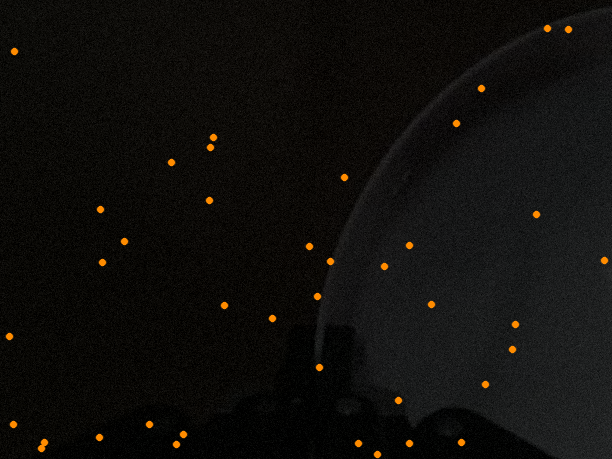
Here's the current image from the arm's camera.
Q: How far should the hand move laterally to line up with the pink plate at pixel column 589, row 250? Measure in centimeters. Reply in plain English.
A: To line the gripper up with the pink plate at pixel column 589, row 250, it needs to move 7.5 cm to the right.
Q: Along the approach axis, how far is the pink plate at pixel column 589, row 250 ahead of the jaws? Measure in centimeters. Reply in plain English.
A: In the gripper's forward direction, the gap from the tips to the pink plate at pixel column 589, row 250 measures 2.3 cm.
